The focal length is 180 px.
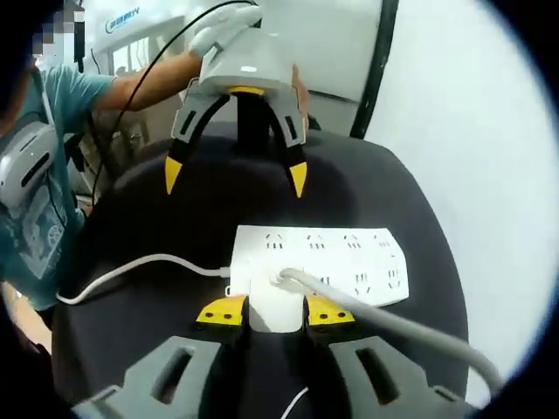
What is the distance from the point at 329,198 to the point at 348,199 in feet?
0.12

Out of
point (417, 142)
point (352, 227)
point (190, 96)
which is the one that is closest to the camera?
point (190, 96)

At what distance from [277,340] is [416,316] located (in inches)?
7.35

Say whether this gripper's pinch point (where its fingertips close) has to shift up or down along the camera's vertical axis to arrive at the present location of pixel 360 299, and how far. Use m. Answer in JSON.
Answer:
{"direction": "down", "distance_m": 0.036}

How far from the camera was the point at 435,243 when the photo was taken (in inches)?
9.84

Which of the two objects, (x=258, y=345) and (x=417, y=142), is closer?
(x=258, y=345)

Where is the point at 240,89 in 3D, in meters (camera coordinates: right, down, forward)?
(-0.025, -0.078, 0.101)

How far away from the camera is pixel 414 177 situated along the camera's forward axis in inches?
15.02

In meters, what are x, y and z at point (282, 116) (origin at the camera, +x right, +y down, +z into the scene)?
(0.004, -0.094, 0.170)

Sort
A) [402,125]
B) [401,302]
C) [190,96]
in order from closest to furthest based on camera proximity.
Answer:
[190,96] < [401,302] < [402,125]

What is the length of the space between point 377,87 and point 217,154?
2.017 feet

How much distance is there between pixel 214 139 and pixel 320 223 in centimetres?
30.4

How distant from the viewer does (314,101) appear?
0.64 m

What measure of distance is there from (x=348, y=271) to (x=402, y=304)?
10.8 cm

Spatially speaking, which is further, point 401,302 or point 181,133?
point 401,302

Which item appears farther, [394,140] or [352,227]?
[394,140]

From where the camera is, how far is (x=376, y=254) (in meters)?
0.19

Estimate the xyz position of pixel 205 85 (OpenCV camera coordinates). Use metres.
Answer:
(-0.050, -0.086, 0.100)

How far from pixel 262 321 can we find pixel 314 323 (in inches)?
2.87

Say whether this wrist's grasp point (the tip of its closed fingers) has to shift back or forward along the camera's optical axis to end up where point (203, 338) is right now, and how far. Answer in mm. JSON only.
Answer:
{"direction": "back", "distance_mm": 72}

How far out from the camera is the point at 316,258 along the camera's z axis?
179 millimetres

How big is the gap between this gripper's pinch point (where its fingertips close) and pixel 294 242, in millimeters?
68

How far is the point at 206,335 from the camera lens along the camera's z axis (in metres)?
0.06

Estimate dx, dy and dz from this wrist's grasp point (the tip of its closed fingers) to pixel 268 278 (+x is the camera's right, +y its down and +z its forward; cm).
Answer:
(-2.0, 0.8, 3.2)

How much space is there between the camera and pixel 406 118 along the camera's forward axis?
1.265ft

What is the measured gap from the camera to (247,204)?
10.34 inches

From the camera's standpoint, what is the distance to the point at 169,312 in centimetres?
14.9
